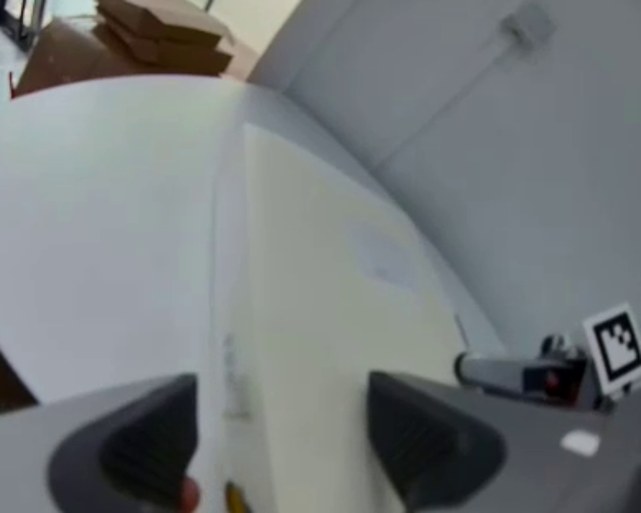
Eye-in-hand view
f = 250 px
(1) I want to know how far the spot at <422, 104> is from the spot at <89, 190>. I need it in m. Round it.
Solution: The spot at <89, 190> lies at a distance from the spot at <422, 104> of about 0.59 m.
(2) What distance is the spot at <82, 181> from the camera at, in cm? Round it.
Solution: The spot at <82, 181> is at a depth of 12 cm.
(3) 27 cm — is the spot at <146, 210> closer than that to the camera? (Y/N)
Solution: Y
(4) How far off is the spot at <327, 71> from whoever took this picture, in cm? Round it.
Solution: The depth of the spot at <327, 71> is 47 cm.
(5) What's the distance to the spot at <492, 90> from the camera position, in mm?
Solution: The camera sees the spot at <492, 90> at a depth of 422 mm.
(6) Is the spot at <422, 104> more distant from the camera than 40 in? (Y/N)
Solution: N
